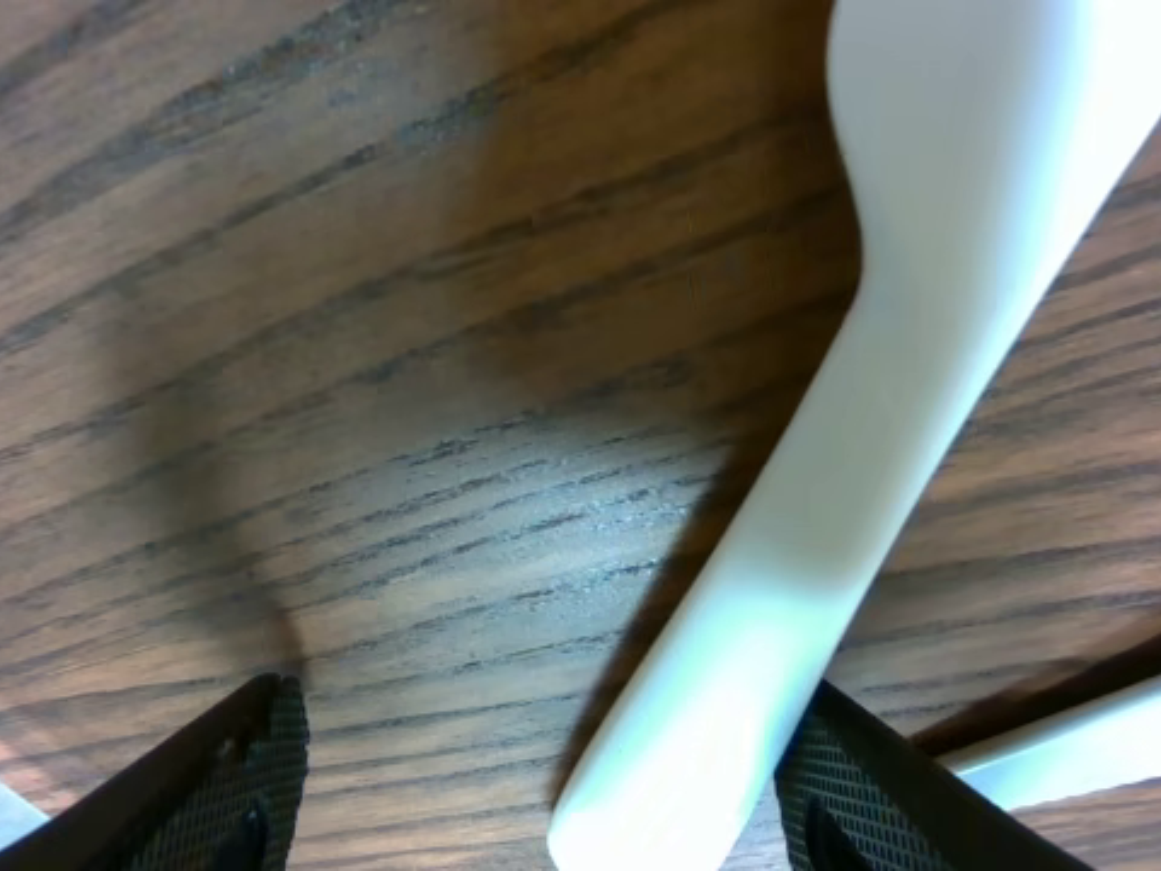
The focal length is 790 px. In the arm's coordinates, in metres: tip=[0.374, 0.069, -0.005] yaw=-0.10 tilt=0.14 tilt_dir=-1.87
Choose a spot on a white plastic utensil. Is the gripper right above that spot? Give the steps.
White plastic utensil: at (1002, 95)
Spot straight below the gripper: (524, 696)
Error right in the image ≈ 0.032 m
Error up in the image ≈ 0.072 m
Image right, in the arm's axes = (cos(yaw), sin(yaw)) = (cos(-0.10), sin(-0.10)) = (0.995, -0.100)
Image up, in the arm's axes = (-sin(yaw), cos(yaw)) = (0.100, 0.995)
Move = error right × image right + error up × image up = 0.032 × (0.995, -0.100) + 0.072 × (0.100, 0.995) = (0.039, 0.068) m
New position = tip + move = (0.374, 0.069) + (0.039, 0.068) = (0.413, 0.137) m
Distance to move = √(0.039² + 0.068²) = 0.078 m
Lined up (within 0.02 m)? 0.078 ≥ 0.02, so no
